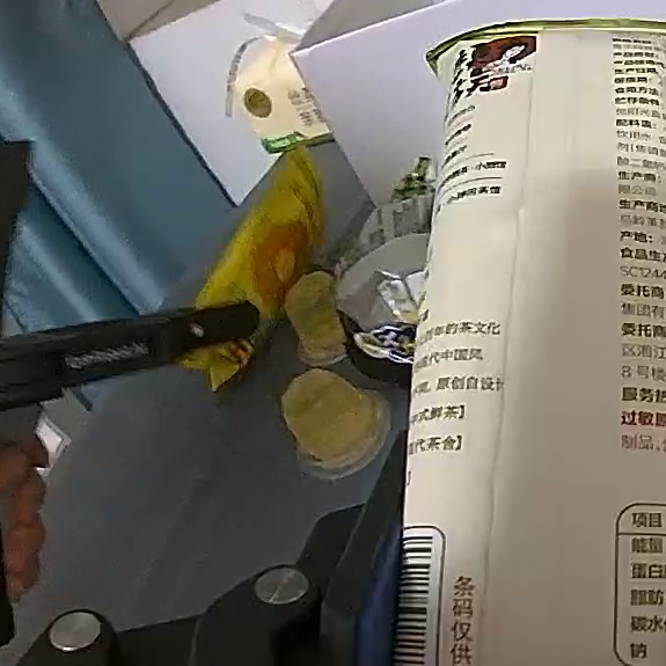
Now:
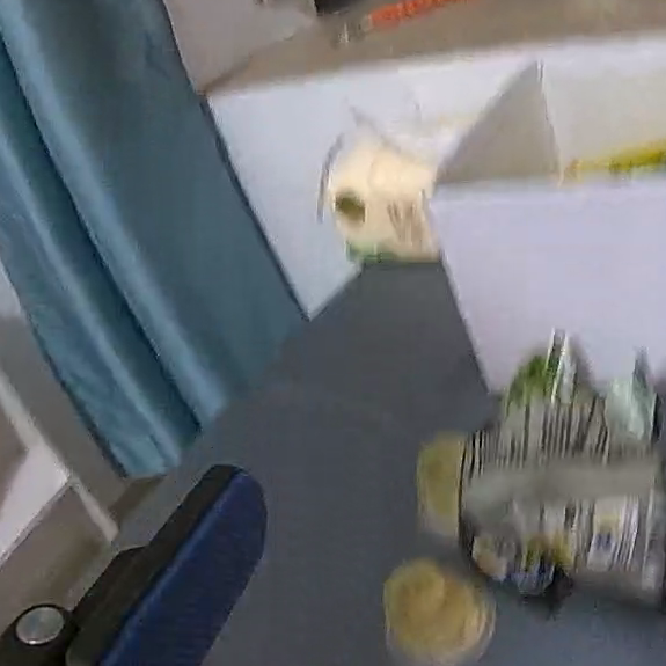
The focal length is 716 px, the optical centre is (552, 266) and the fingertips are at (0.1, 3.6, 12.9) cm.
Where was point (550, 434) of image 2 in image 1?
[405, 222]
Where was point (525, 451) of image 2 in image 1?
[383, 239]
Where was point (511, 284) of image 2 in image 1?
[376, 112]
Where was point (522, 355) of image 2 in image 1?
[398, 180]
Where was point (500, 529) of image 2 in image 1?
[376, 318]
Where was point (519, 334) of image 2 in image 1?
[392, 161]
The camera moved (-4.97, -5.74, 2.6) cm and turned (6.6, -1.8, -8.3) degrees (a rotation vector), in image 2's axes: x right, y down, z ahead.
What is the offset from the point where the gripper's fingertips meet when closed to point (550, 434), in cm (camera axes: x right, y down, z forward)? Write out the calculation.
In image 1: (405, 222)
Lens distortion: small
Corrected for the turn = (405, 222) rotated by (-6.6, 1.8, 8.3) degrees = (430, 285)
Disparity in y = 285 - 434 = -149 px
Pixels from centre = 285 - 266 = 19 px
Depth = (focal length · move down - pixels from centre · move ahead) / disparity = (716 · (-5.74) - 19 · 2.6) / (-149) = (-4109.84 - 49.4) / (-149) = -4159.24 / (-149) = 27.9 cm
Right of the camera ≈ -0.1 cm
Down from the camera ≈ 6.7 cm
Offset = (right, down, depth) - fingertips = (-0.1, 6.7, 27.9) - (0.1, 3.6, 12.9) = (-0.2, 3.1, 15.0) cm
Between the fingers? no
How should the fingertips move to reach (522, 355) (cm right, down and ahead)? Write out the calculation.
In image 1: (398, 180)
Lens distortion: small
Corrected for the turn = (398, 180) rotated by (-6.6, 1.8, 8.3) degrees = (430, 244)
Disparity in y = 244 - 355 = -111 px
Pixels from centre = 244 - 266 = -22 px
Depth = (focal length · move down - pixels from centre · move ahead) / disparity = (716 · (-5.74) - (-22) · 2.6) / (-111) = (-4109.84 - (-57.2)) / (-111) = -4052.64 / (-111) = 36.5 cm
Right of the camera = (x - centre x) · depth / focal length = (522 - 552) · 36.5 / 716 = -1.5 cm
Down from the camera = (y - centre y) · depth / focal length = (355 - 266) · 36.5 / 716 = 4.5 cm
Offset = (right, down, depth) - fingertips = (-1.5, 4.5, 36.5) - (0.1, 3.6, 12.9) = (-1.6, 0.9, 23.6) cm
Between the fingers? no
